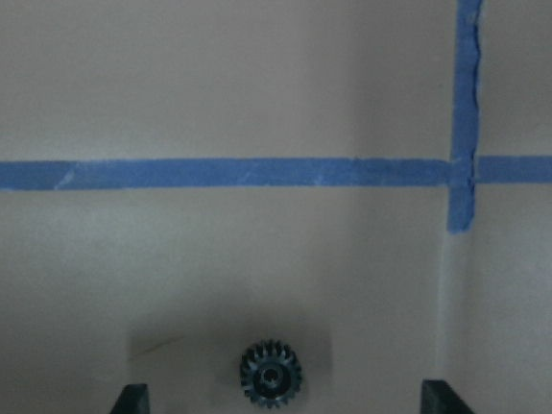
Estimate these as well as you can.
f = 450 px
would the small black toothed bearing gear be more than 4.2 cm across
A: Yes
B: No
B

